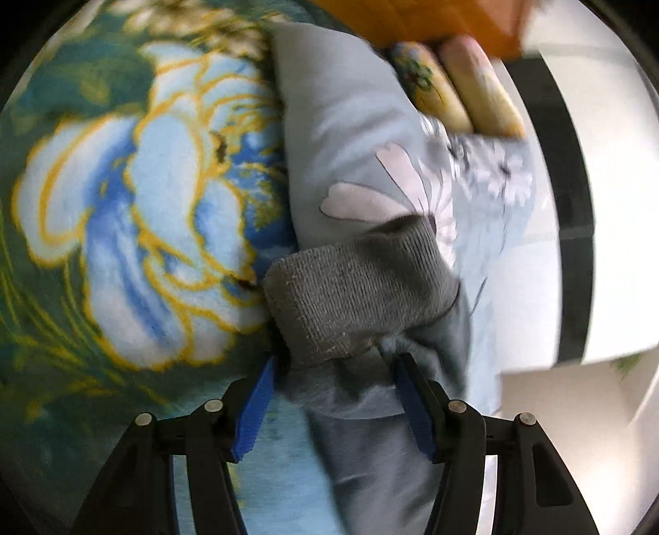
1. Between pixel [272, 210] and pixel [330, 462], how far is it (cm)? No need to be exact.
16 cm
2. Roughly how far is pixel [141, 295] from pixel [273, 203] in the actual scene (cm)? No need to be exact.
9 cm
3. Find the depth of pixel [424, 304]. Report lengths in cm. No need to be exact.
11 cm
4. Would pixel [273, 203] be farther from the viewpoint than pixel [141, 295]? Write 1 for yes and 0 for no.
1
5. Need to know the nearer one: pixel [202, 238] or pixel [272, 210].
pixel [202, 238]
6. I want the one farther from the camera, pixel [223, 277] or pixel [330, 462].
pixel [330, 462]
